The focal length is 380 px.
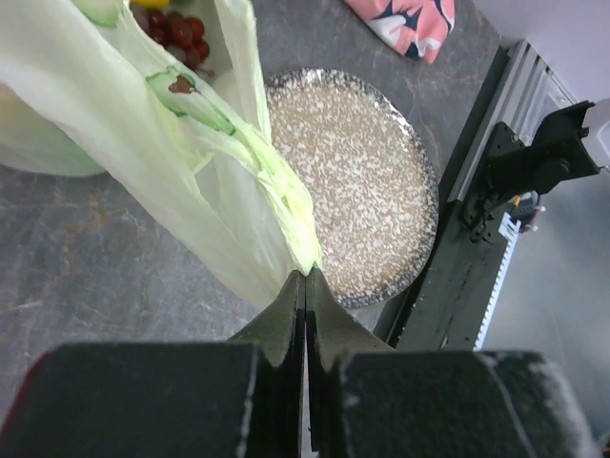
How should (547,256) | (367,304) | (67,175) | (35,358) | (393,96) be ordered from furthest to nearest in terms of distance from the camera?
(547,256) → (393,96) → (367,304) → (67,175) → (35,358)

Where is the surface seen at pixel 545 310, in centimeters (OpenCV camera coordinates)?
(36.6, 12.5, 57.6)

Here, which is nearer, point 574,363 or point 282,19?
point 282,19

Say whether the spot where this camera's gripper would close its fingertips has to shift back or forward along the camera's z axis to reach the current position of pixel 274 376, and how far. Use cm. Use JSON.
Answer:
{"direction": "back", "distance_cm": 10.7}

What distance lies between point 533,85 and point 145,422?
2.619 ft

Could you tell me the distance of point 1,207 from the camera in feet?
0.943

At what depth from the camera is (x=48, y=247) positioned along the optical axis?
29.7 cm

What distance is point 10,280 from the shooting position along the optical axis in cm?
28.3

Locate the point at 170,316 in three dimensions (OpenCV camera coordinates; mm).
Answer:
(-125, 76, 331)

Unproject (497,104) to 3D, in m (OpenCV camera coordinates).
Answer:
(0.303, -0.204, 0.601)

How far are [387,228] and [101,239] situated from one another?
0.300 m

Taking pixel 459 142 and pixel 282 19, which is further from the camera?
pixel 459 142

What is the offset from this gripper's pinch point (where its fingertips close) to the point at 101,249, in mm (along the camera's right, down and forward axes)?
(-175, -2, 165)

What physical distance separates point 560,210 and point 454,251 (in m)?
0.281

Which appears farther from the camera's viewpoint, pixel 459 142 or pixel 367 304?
pixel 459 142

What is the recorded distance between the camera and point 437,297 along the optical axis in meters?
0.478

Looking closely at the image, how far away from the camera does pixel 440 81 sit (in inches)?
21.62

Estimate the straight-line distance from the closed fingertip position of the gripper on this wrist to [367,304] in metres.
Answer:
0.268

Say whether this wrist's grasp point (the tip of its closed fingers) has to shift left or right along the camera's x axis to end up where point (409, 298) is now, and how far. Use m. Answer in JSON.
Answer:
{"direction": "right", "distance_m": 0.125}

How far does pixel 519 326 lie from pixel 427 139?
30.3cm

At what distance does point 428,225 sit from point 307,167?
173 millimetres

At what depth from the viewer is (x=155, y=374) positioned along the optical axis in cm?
3.2

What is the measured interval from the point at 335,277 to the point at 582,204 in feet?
1.805

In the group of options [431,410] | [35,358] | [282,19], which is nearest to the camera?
[431,410]

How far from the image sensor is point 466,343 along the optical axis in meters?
0.483

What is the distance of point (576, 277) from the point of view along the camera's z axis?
62.8 centimetres

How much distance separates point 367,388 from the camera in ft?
0.104
